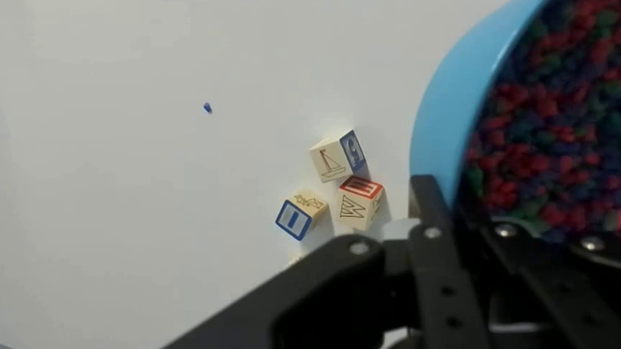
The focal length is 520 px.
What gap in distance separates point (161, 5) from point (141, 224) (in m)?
0.253

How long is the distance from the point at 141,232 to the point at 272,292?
54.4cm

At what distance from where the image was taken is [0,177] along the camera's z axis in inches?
27.90

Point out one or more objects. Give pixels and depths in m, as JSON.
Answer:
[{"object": "blue bowl", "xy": [449, 109], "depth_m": 0.158}]

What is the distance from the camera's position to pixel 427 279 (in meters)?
0.101

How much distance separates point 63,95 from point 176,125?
0.506 feet

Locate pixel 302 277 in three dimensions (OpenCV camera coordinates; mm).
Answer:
(-2, 21, 111)

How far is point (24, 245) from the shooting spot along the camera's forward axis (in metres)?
0.739

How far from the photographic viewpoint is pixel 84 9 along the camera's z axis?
1.741 ft

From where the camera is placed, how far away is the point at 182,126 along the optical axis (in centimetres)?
52.7

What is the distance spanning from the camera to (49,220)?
2.272ft

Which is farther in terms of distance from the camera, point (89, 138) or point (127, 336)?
point (127, 336)

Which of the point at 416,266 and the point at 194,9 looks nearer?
the point at 416,266

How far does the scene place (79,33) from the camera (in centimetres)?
54.6

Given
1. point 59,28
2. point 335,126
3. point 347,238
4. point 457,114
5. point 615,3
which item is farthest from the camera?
point 59,28

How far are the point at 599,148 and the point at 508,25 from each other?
0.333 ft

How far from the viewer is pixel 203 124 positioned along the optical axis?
0.513 metres

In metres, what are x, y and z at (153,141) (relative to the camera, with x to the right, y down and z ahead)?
(-0.161, -0.034, 0.555)
